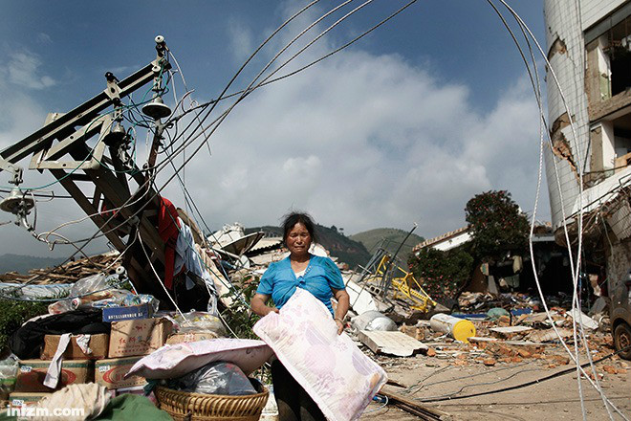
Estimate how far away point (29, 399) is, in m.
3.135
